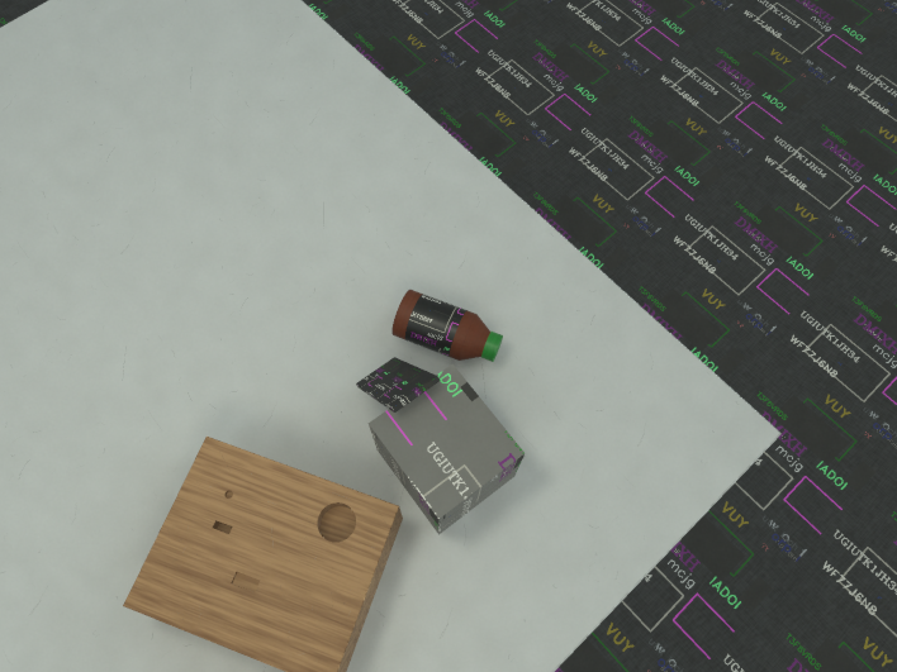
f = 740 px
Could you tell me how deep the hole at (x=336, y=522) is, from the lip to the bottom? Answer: 1.9 centimetres.
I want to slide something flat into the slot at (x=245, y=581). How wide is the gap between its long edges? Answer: 1.1 centimetres.
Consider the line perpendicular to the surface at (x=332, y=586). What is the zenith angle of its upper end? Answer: 0 degrees.
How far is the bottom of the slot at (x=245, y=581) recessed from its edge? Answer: 0.4 centimetres.
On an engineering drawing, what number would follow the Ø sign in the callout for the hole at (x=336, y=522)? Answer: 3.5 centimetres.
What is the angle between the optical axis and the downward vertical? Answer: 23 degrees.
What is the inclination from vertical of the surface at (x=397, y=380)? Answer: 34 degrees.
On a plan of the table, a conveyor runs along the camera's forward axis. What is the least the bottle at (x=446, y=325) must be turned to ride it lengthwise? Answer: 69 degrees.
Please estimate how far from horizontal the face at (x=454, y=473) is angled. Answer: 0 degrees.
